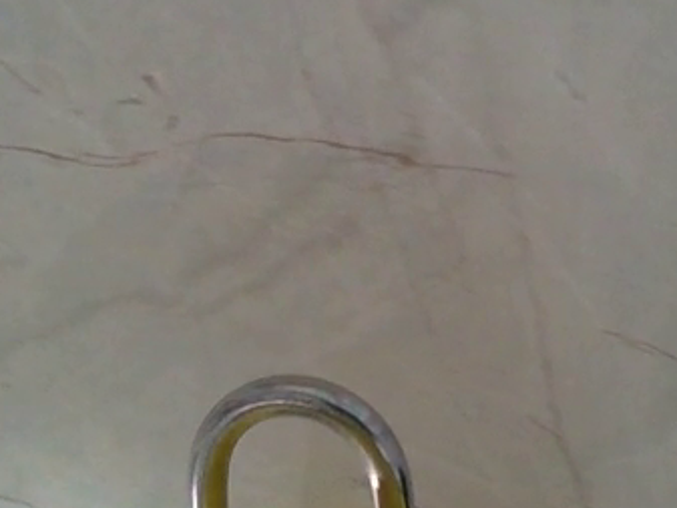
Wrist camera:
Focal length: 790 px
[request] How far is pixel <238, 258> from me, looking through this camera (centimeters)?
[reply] The depth is 10.6 cm.
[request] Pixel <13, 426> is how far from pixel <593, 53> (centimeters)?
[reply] They're about 9.3 cm apart.
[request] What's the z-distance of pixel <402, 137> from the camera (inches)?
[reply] Roughly 4.1 in from the viewpoint.
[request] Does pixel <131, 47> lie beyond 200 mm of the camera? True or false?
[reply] False.
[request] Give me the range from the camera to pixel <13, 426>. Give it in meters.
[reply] I'd estimate 0.110 m.
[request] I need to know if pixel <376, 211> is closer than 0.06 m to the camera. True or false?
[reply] False.
